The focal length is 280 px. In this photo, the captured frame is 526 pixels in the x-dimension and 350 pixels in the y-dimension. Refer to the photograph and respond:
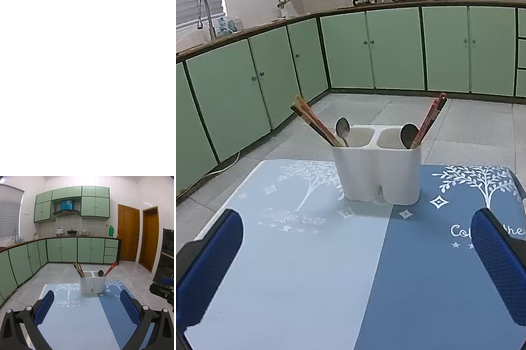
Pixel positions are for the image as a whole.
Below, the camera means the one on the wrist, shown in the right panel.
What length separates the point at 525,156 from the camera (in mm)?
1313

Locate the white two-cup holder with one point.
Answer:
(379, 174)

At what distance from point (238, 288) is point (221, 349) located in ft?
0.355

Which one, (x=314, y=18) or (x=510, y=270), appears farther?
(x=314, y=18)

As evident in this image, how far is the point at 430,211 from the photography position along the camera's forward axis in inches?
18.10

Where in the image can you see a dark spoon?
(409, 135)

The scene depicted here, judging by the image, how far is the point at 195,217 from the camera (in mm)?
1328

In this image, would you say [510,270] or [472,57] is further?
[472,57]

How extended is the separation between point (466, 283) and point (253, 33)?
184.1 centimetres

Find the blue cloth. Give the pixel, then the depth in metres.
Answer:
(402,292), 0.349 metres

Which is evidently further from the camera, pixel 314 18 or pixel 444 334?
pixel 314 18

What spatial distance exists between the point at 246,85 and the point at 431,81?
4.636 ft

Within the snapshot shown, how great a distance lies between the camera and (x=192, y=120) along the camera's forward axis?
1.395 meters

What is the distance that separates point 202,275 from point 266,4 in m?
2.830

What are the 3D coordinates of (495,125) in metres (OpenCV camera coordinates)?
(0.937, -0.293, 1.620)

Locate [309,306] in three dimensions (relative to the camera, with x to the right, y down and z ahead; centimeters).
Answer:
(-5.7, 18.3, 35.0)

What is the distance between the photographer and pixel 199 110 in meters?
1.424

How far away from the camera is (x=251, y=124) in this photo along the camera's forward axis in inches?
69.96

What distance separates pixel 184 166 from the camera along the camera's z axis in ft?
4.635

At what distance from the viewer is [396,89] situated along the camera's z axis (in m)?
2.264
